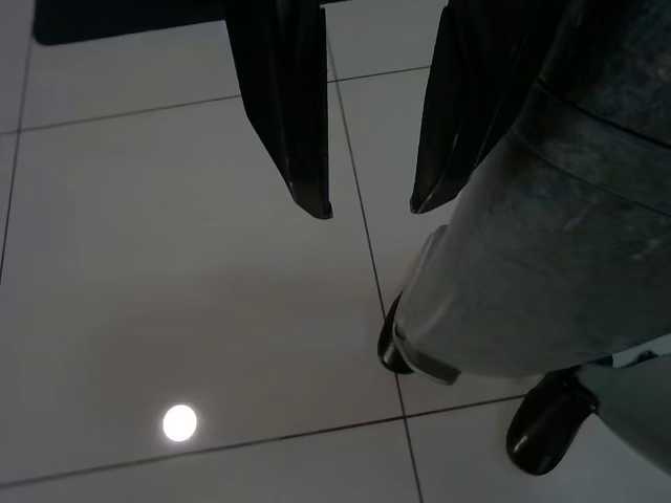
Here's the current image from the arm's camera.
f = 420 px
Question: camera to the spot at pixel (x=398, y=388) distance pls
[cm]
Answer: 56.8 centimetres.

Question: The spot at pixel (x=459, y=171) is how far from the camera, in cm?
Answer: 8.6 centimetres.

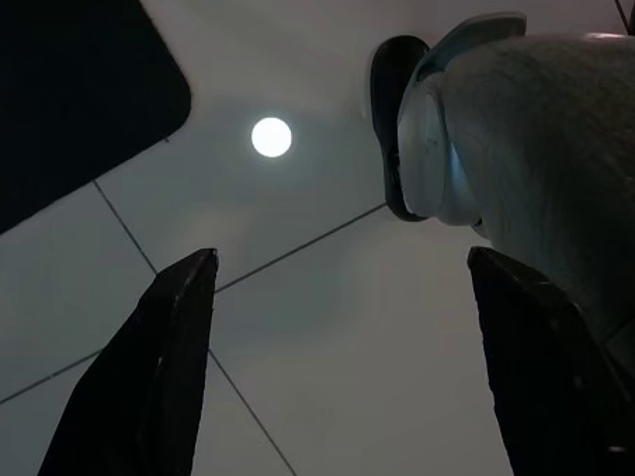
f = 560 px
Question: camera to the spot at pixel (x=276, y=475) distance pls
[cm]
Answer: 75.5 centimetres.

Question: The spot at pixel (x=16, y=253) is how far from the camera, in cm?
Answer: 64.1 centimetres.

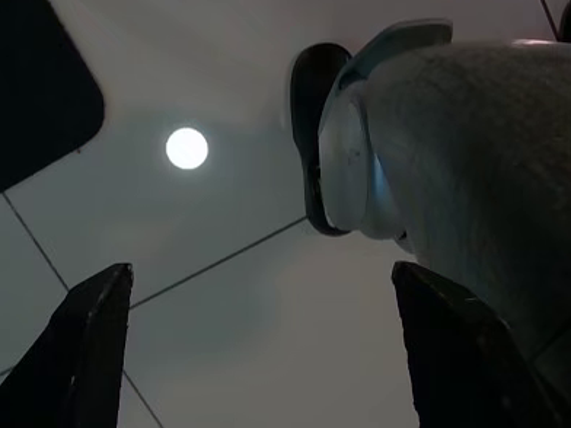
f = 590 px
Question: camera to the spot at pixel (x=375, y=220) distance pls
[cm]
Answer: 27.2 centimetres.

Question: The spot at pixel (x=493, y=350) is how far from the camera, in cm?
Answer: 8.0 centimetres.

